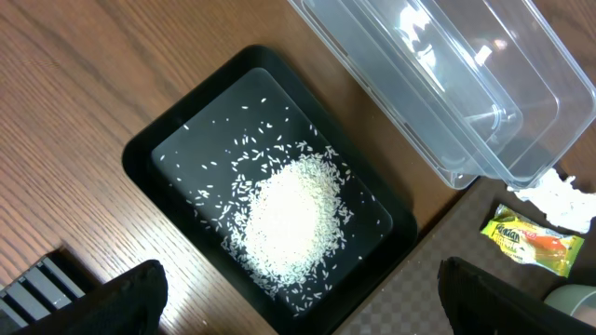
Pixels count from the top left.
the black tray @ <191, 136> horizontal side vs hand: left
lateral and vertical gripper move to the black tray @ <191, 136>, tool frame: left 118 mm, down 41 mm
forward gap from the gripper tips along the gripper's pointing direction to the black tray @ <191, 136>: 238 mm
